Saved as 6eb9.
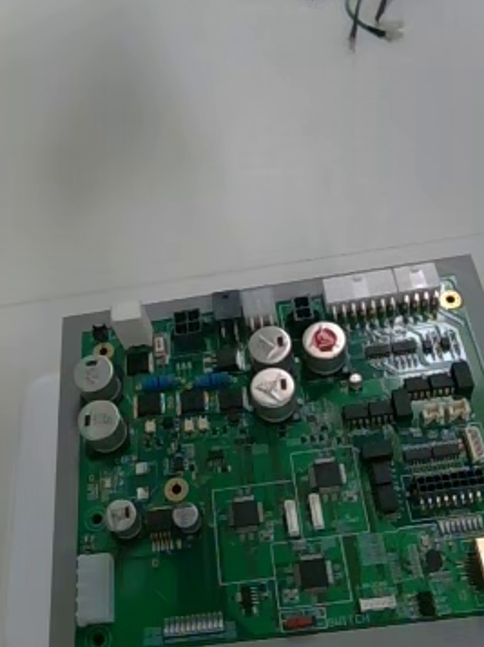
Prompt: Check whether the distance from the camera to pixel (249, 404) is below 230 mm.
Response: Nope.

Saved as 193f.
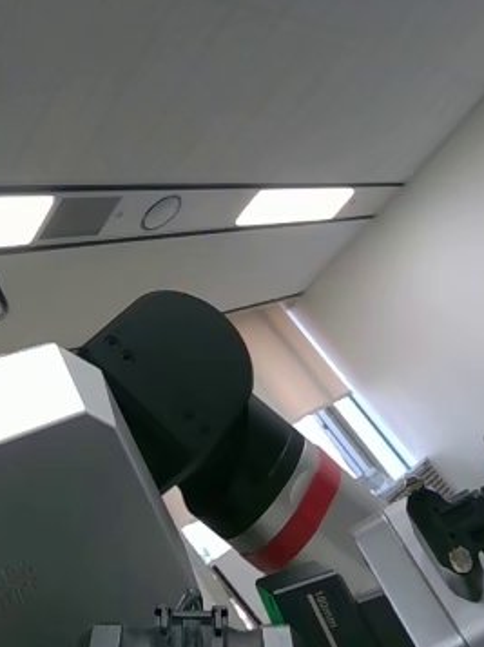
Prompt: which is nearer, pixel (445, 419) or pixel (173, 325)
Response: Pixel (173, 325).

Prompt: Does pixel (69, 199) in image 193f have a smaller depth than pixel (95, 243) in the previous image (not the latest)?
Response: Nope.

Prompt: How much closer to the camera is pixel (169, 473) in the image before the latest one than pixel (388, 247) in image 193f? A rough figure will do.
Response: 4972 mm.

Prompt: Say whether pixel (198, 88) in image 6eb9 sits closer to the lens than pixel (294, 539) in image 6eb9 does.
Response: Nope.

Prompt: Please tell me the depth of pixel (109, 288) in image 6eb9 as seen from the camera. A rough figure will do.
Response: About 522 mm.

